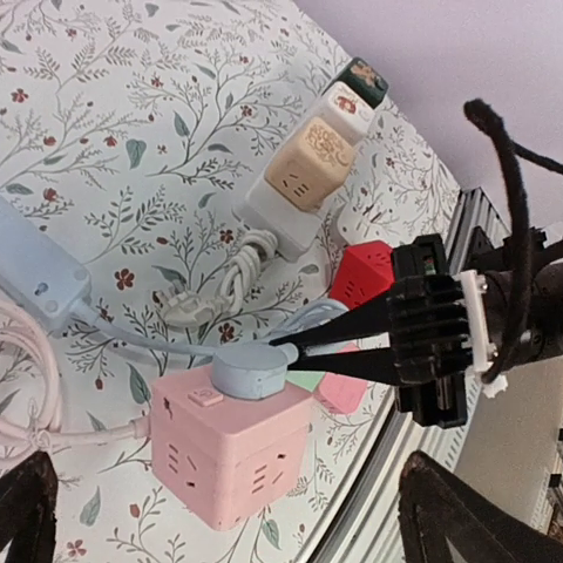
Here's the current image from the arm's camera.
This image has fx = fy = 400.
Q: What's the along-axis gap between the gripper tips and the pink cube socket at pixel [226, 452], in cm? Roughly is fine. Spell it out.
A: five centimetres
Q: Is the gripper's aim off the pink cube socket at pixel [226, 452] by no more than 2.9 centimetres? Reply YES or NO.
A: NO
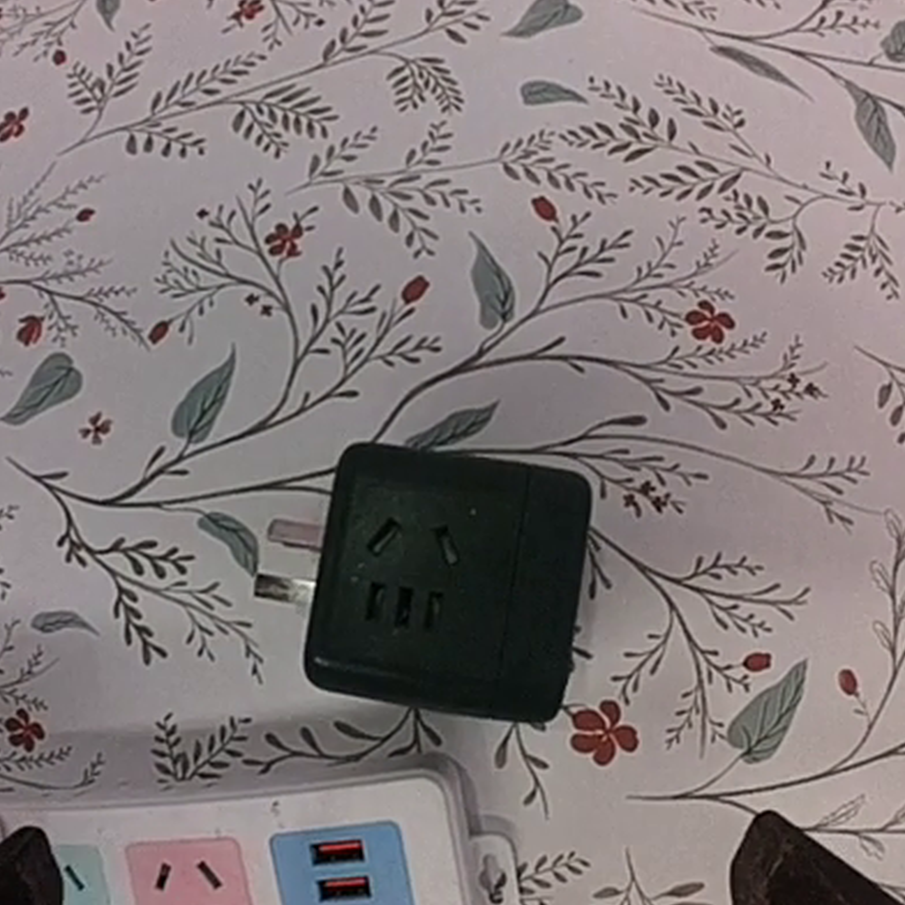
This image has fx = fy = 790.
Q: What's the along-axis gap between the gripper tips and the dark cube plug, in cm? Roughly is fine. Spell it out.
A: eight centimetres
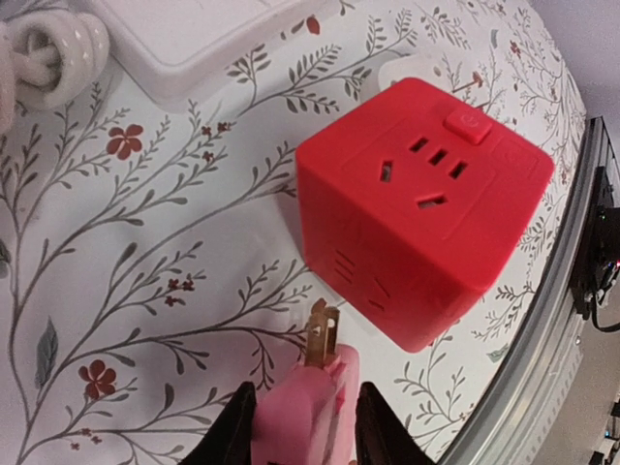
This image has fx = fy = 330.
Q: What's the along-axis gap between the gripper tips and the red cube socket, in cm? Roughly is fine. Spell it out.
A: one centimetre
